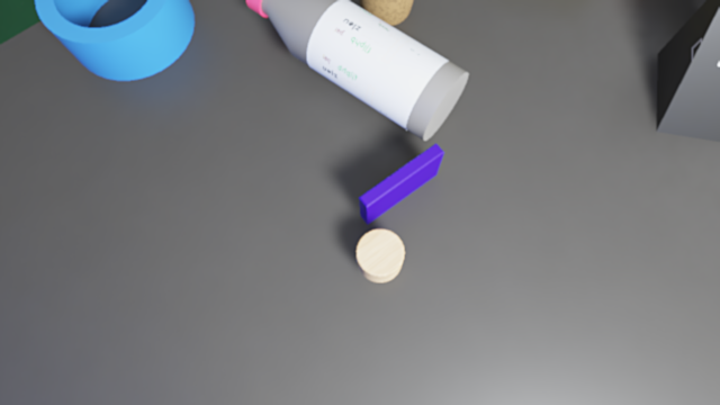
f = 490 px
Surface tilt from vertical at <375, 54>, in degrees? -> 72
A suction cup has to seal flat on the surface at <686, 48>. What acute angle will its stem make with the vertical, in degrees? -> 90
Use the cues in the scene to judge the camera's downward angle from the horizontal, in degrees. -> 72
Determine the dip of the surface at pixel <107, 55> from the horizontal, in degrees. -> 90
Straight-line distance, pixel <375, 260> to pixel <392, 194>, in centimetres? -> 5
